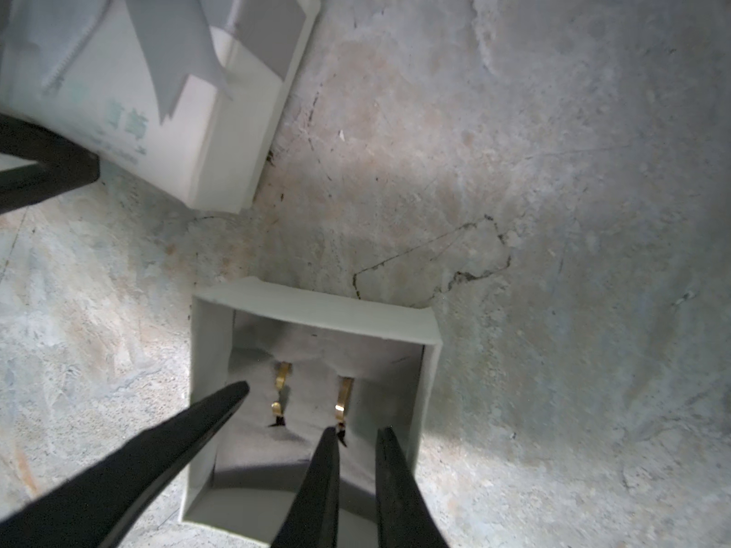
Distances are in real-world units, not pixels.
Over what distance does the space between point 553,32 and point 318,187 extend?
0.089m

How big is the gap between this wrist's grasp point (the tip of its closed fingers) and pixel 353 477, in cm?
2.2

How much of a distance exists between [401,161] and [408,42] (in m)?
0.037

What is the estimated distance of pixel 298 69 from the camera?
111mm

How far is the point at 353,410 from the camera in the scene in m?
0.109

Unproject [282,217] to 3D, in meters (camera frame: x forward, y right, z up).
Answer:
(0.119, -0.032, 0.021)

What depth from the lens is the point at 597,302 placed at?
107 mm

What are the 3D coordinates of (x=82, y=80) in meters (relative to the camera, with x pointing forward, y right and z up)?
(0.082, -0.079, 0.051)

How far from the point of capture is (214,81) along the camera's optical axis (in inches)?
3.02

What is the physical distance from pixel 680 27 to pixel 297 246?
136mm

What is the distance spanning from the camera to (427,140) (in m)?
0.108

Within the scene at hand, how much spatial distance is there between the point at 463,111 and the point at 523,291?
0.201ft

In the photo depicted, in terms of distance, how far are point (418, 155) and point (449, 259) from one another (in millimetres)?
36

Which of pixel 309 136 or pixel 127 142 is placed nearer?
pixel 127 142

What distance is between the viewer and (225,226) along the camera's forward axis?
0.122 m

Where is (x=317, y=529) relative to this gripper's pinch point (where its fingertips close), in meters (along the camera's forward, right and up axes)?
(-0.036, -0.006, 0.003)

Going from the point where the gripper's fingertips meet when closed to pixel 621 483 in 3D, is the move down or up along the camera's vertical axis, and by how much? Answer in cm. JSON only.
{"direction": "down", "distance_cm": 1.9}

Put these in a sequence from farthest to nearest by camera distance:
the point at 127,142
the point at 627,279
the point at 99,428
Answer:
the point at 99,428, the point at 627,279, the point at 127,142

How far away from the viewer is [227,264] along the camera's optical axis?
0.407 ft

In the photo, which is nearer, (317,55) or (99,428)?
(317,55)

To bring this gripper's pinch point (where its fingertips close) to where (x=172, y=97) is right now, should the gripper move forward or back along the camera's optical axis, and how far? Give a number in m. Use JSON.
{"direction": "back", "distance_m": 0.017}

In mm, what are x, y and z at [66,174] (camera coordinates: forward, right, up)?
(103, -105, 32)

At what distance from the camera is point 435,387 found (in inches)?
4.66

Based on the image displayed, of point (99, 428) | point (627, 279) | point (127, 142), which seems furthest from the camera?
point (99, 428)

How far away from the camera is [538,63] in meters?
0.101

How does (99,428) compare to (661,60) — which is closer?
(661,60)

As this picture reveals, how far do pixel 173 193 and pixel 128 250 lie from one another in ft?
0.222
